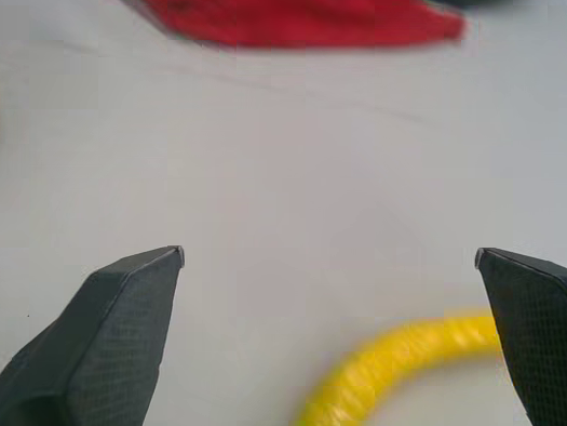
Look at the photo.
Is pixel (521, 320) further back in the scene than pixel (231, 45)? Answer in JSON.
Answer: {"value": false}
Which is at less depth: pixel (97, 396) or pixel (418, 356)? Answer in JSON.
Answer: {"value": "pixel (97, 396)"}
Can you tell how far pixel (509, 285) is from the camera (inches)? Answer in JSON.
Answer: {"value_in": 3.4}
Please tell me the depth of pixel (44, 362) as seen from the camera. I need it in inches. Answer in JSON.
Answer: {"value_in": 2.2}
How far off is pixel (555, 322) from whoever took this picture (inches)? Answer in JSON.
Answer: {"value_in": 2.7}
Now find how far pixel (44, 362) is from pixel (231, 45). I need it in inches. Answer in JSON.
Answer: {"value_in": 12.0}
